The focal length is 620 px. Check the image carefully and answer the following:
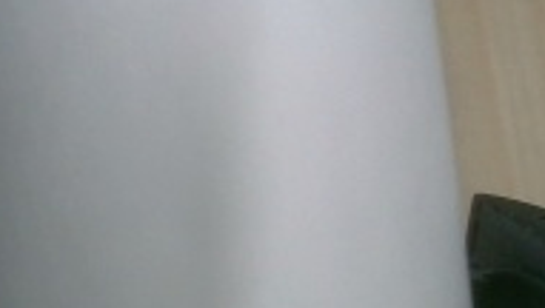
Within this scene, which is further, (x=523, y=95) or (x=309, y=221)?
(x=523, y=95)

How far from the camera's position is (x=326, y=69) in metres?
0.064

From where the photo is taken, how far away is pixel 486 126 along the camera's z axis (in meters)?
0.252

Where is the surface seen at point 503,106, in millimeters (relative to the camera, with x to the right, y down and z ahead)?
(87, -18, 258)

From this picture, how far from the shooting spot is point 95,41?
0.059 m

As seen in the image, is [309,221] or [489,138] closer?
[309,221]

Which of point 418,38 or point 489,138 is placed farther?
point 489,138

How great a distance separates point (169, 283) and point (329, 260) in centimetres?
1.6

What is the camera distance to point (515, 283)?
3.30 inches

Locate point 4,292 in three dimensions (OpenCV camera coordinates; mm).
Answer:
(-29, 15, 64)

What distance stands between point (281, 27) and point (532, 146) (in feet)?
0.699

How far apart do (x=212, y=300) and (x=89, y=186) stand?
0.054 ft

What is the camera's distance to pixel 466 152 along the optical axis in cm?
24.4

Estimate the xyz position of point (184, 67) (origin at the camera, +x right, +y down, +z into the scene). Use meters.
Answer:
(-0.009, -0.008, 0.059)

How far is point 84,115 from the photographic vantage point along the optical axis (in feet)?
0.193

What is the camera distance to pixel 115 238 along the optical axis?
0.195 ft

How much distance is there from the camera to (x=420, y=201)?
0.234ft

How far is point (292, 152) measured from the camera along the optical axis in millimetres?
62
